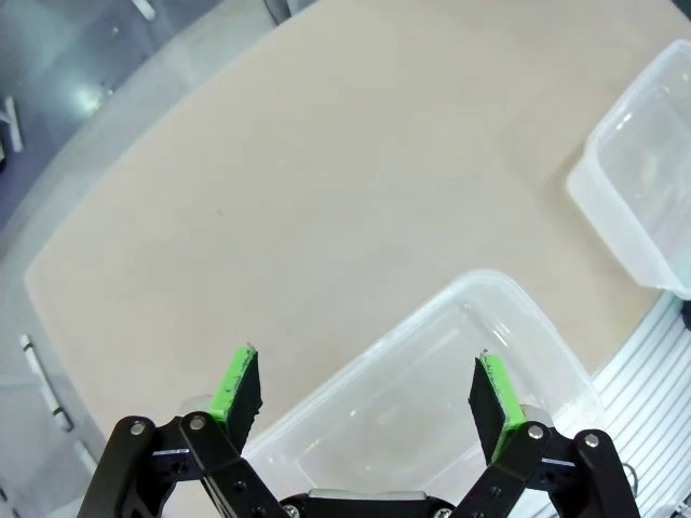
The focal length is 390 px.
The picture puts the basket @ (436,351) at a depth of 39.6cm.
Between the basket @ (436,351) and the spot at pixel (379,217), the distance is 15.5cm.
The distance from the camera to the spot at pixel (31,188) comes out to 142.4cm.
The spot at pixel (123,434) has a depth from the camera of 8.7cm.
